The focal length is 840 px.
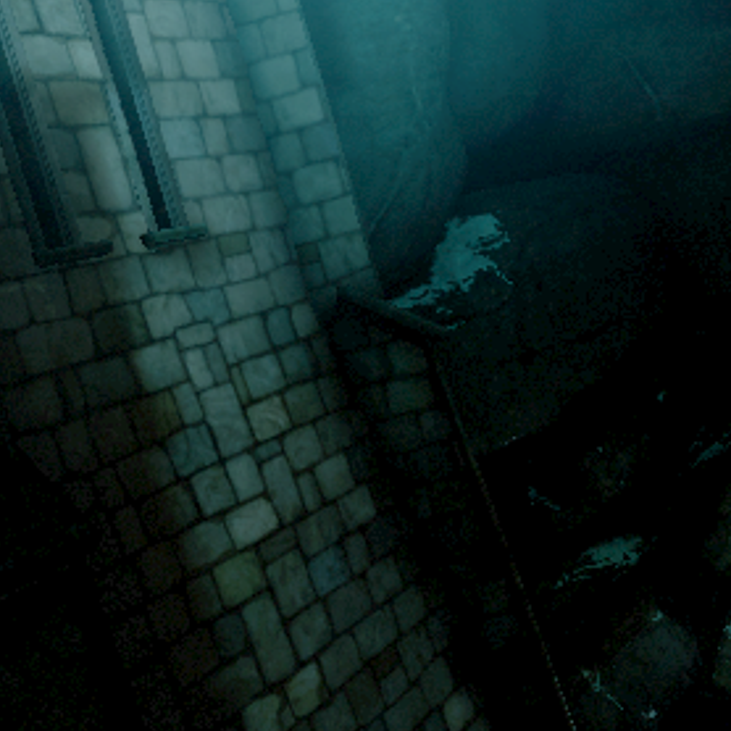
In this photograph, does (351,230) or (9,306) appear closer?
(9,306)

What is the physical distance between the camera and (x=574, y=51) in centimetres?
1211

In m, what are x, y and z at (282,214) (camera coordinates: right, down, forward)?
(-0.75, -1.33, 7.29)

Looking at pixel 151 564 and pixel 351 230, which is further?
pixel 351 230

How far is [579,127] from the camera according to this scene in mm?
13046

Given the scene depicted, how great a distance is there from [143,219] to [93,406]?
150 cm

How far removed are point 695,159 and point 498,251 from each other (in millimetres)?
3864

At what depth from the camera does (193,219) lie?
258 inches

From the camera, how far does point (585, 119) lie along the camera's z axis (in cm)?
1296

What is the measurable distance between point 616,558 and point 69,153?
430 inches

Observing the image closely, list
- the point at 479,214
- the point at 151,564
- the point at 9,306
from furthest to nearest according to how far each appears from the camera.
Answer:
the point at 479,214
the point at 151,564
the point at 9,306

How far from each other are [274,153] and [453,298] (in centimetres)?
430

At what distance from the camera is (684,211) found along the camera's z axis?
13.2 metres

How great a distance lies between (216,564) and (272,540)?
549 mm

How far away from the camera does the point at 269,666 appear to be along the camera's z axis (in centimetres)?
612

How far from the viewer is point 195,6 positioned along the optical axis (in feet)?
22.6

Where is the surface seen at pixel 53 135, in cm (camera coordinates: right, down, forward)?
(-220, -162, 572)

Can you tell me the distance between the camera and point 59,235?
18.7ft

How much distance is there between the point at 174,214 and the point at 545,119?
27.6 feet

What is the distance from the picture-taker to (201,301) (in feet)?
21.3

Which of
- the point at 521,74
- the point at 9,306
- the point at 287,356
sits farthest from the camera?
the point at 521,74

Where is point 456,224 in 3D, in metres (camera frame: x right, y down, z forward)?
(1.16, -1.89, 11.27)
